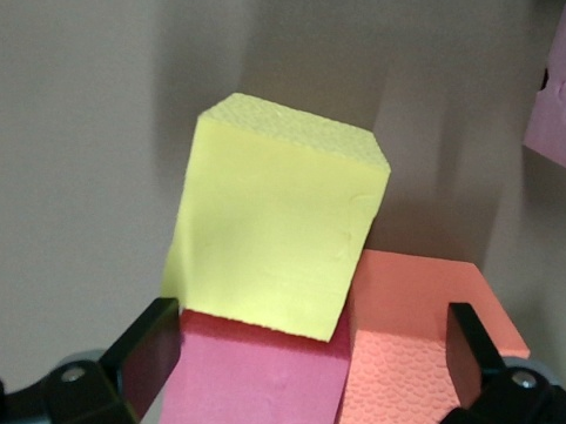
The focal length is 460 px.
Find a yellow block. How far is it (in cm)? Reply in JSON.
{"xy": [284, 183], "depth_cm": 13.8}
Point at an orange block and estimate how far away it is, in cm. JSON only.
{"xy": [399, 387], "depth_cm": 15.4}
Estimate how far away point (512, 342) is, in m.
0.154
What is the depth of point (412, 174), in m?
0.200
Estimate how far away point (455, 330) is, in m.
0.139
